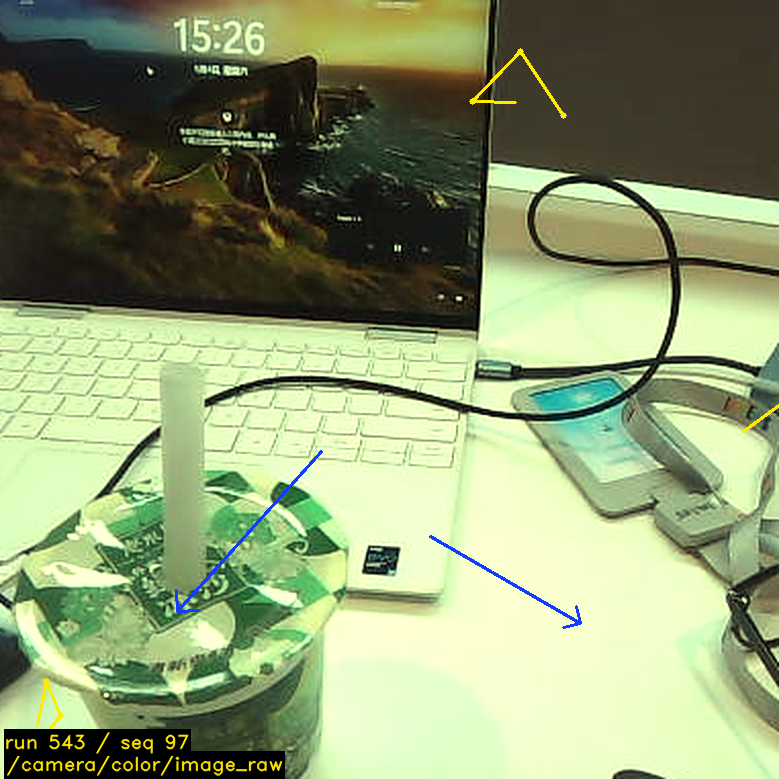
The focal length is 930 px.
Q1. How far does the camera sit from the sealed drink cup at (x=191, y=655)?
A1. About 24 cm.

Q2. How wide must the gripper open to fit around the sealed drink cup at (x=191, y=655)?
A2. It's about 8 cm across.

